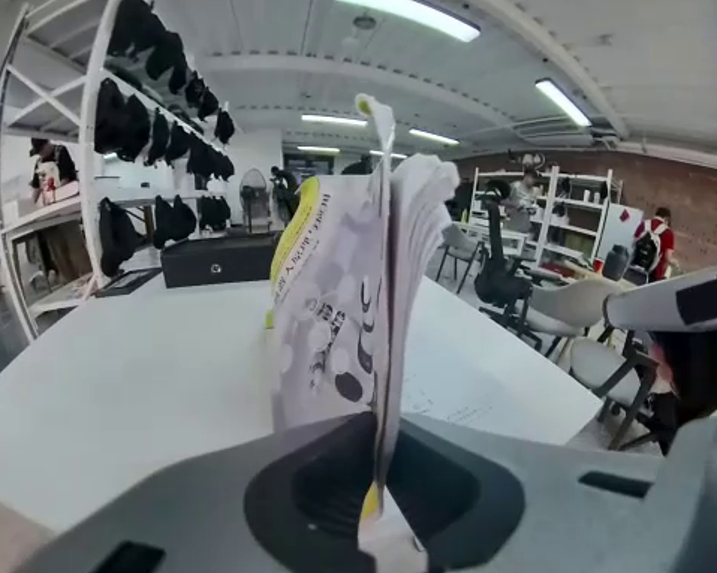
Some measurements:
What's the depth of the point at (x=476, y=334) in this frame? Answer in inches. 10.9 in
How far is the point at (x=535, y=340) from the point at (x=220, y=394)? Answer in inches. 79.8 in
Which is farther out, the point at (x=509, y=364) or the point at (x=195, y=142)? the point at (x=195, y=142)
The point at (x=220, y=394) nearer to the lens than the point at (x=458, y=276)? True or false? true
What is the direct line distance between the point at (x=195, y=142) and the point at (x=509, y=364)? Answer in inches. 71.1 in
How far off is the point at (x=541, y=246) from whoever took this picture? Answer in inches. 131.2 in
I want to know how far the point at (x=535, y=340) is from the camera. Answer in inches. 57.8 in
